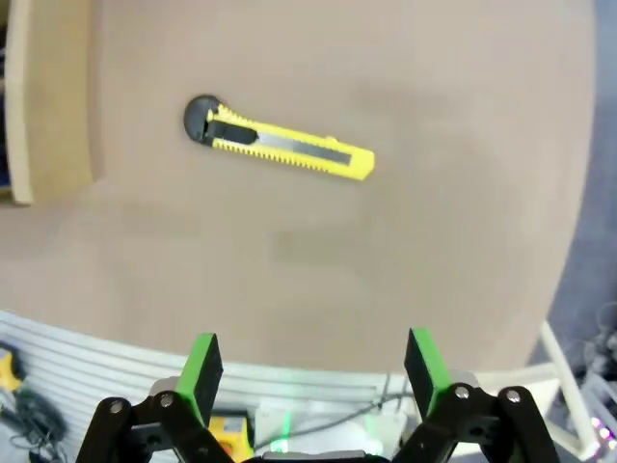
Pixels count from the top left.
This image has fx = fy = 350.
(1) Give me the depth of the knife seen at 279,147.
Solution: 0.254 m
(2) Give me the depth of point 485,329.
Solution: 0.309 m
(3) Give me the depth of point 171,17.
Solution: 0.225 m
